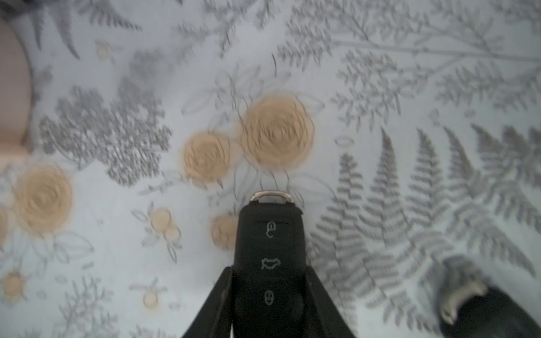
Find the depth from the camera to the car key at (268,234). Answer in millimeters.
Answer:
~84 millimeters
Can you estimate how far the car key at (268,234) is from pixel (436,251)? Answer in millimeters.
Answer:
~86 millimeters
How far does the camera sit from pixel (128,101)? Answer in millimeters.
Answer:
~113 millimeters
